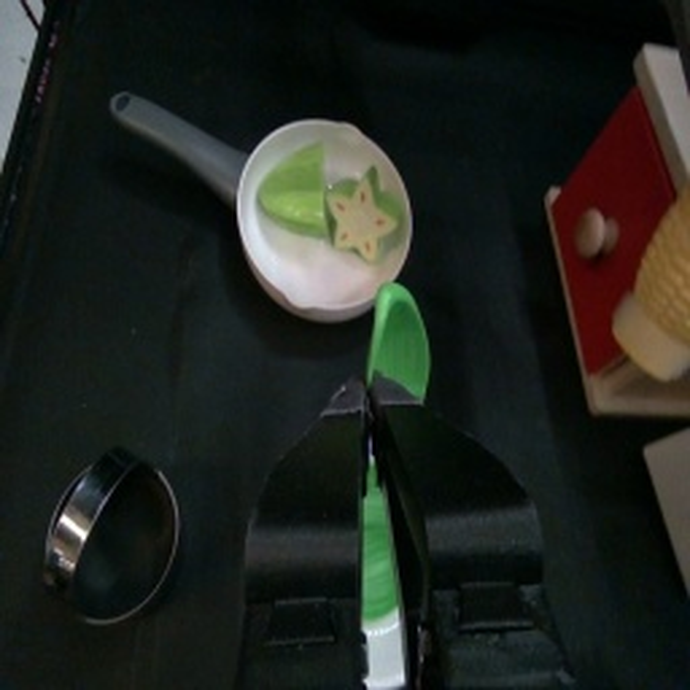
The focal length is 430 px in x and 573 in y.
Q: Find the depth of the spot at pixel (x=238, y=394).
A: 10.3 inches.
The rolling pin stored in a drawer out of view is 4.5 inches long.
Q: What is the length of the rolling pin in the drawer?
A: 4.5 inches
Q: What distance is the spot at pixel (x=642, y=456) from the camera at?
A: 12.1 inches.
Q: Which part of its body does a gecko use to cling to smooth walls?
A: A gecko clings to smooth walls with its specialised toe pads.
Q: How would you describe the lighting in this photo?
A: Dim, with dark surroundings
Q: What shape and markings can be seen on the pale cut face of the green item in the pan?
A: The cut face is a pale star with small reddish marks on it.
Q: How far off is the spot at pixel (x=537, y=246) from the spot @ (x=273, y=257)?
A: 8.8 inches.
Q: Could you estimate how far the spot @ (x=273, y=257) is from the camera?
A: 11.8 inches.
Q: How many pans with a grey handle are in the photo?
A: One
